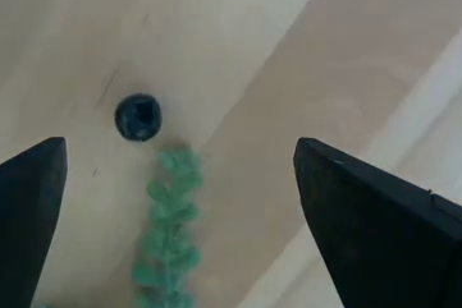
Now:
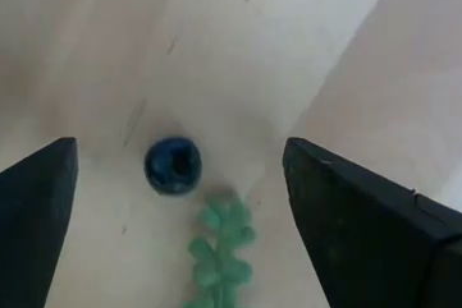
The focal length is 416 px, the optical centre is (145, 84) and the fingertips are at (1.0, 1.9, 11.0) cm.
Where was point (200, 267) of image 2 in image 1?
[156, 207]
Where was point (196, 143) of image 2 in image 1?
[158, 100]
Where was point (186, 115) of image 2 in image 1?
[152, 76]
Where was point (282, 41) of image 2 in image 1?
[236, 20]
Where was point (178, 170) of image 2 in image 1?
[142, 119]
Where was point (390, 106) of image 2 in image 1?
[323, 80]
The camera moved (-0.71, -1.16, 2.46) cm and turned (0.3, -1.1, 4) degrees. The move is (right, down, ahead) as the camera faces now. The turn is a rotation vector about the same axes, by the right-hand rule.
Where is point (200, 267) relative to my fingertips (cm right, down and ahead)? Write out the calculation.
Match in image 1: (156, 207)
Lens distortion: small
Without the rotation = (156, 207) rotated by (-0.3, 1.1, -4) degrees = (173, 208)
Disparity in y = 208 - 267 = -59 px
Pixels from centre = 208 - 84 = 124 px
Depth = (focal length × move down - pixels from centre × move ahead) / disparity = (416 × (-1.16) - 124 × 2.46) / (-59) = (-482.56 - 305.04) / (-59) = -787.6 / (-59) = 13.3 cm
Right of the camera = (x - centre x) × depth / focal length = (200 - 145) × 13.3 / 416 = 1.8 cm
Down from the camera = (y - centre y) × depth / focal length = (267 - 84) × 13.3 / 416 = 5.9 cm
Offset = (right, down, depth) - fingertips = (1.8, 5.9, 13.3) - (1.0, 1.9, 11.0) = (0.8, 4.0, 2.3) cm
Between the fingers? no
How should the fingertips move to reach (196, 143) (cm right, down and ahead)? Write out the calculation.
Match in image 1: (158, 100)
Lens distortion: small
Without the rotation = (158, 100) rotated by (-0.3, 1.1, -4) degrees = (167, 101)
Disparity in y = 101 - 143 = -42 px
Pixels from centre = 101 - 84 = 17 px
Depth = (focal length × move down - pixels from centre × move ahead) / disparity = (416 × (-1.16) - 17 × 2.46) / (-42) = (-482.56 - 41.82) / (-42) = -524.38 / (-42) = 12.5 cm
Right of the camera = (x - centre x) × depth / focal length = (196 - 145) × 12.5 / 416 = 1.5 cm
Down from the camera = (y - centre y) × depth / focal length = (143 - 84) × 12.5 / 416 = 1.8 cm
Offset = (right, down, depth) - fingertips = (1.5, 1.8, 12.5) - (1.0, 1.9, 11.0) = (0.5, -0.1, 1.5) cm
Between the fingers? maybe
